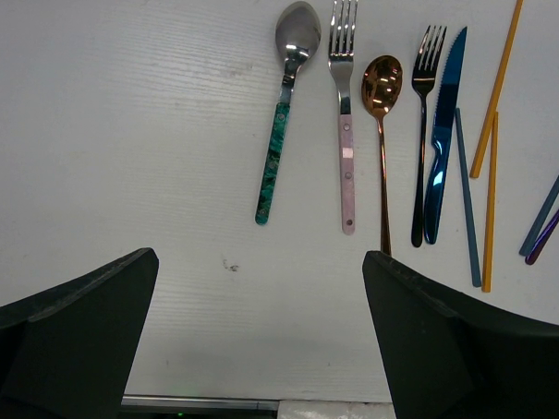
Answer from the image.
Operator: What's the distance between pixel (111, 154) and the black fork located at (423, 137)?
Robot: 11.8 in.
Operator: What's the depth of the pink-handled fork in this frame?
Robot: 13.8 in.
Operator: At which pixel can you see a copper spoon, and how far away, in inches?
Robot: (382, 91), 13.1 in
